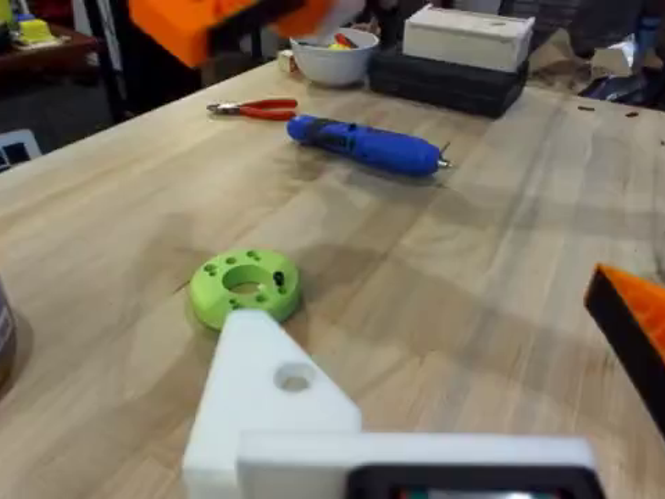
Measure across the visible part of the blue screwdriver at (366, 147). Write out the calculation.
True size ≈ 4.6 cm
Edges: (362, 164), (371, 126)
Size in pixels = sqrt((371 - 362)^2 + (164 - 126)^2) = 39 px
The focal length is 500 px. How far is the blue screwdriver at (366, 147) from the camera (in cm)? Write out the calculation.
Distance from the camera = focal length * true size / size in pixels = 500 * 4.6 / 39 = 59.0 cm
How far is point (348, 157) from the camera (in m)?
0.646
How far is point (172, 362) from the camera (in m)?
0.364
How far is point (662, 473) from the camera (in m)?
0.310
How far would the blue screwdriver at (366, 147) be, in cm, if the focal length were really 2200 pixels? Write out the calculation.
Distance from the camera = focal length * true size / size in pixels = 2200 * 4.6 / 39 = 259.5 cm
